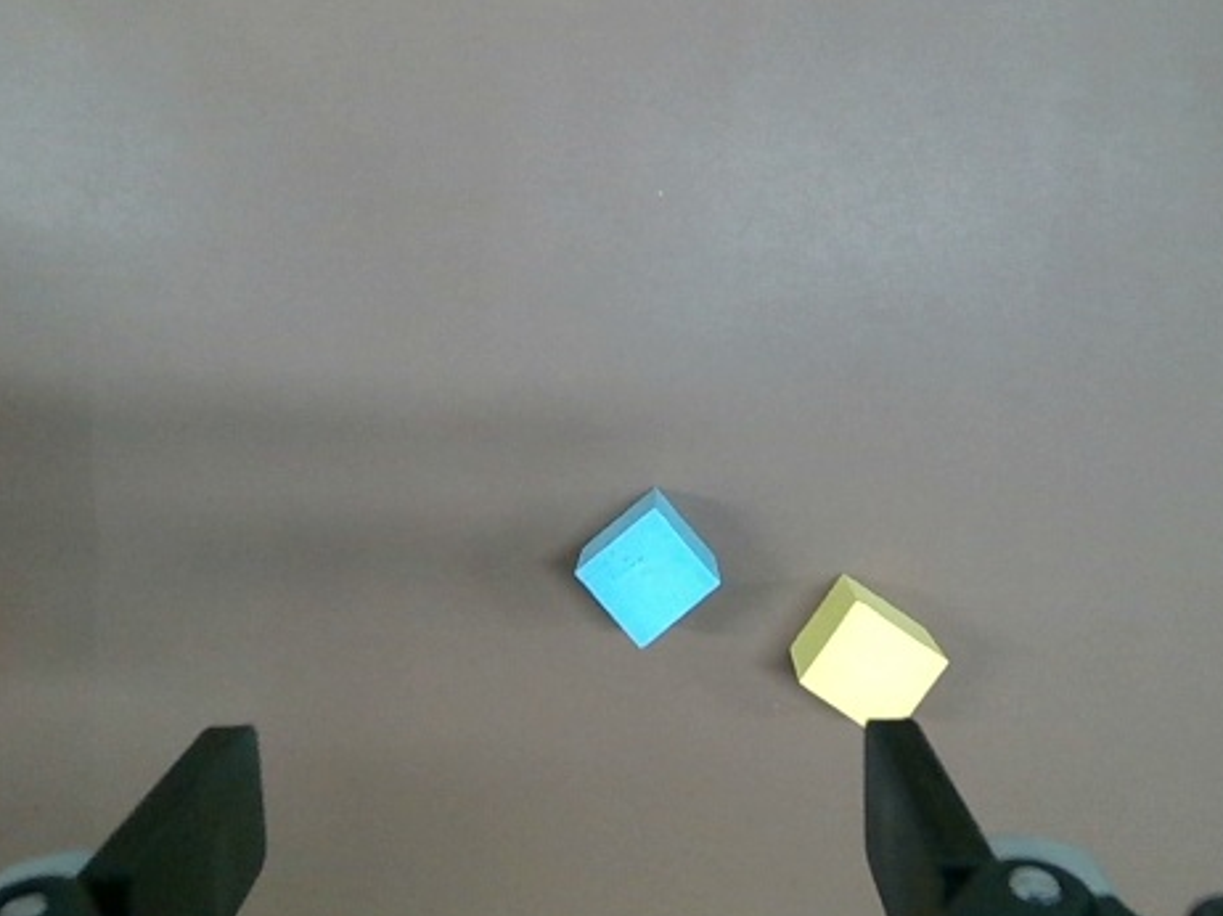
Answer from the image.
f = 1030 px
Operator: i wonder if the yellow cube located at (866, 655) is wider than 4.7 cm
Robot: yes
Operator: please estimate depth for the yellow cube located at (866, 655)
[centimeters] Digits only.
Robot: 58.2
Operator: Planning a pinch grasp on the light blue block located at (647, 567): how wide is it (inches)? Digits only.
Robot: 2.6
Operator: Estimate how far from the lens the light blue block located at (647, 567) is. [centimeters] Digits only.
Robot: 58.6
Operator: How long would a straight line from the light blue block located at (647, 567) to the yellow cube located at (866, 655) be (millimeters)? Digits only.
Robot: 135
